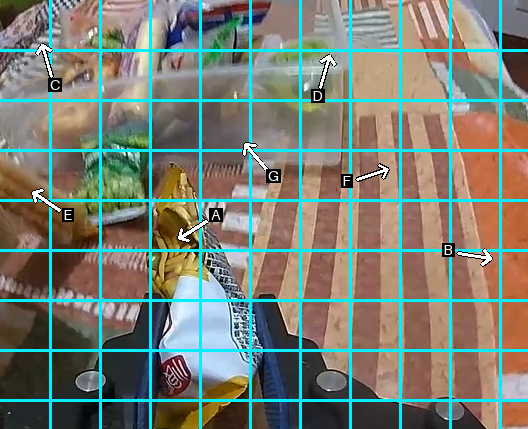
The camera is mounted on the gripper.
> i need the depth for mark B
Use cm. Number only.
18.0
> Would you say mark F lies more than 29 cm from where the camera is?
No
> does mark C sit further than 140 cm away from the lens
No
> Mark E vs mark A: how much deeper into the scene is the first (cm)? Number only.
5.2
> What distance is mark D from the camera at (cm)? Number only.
23.8
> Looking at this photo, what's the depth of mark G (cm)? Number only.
24.0
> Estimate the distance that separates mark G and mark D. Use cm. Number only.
8.0
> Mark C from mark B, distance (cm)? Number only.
73.5
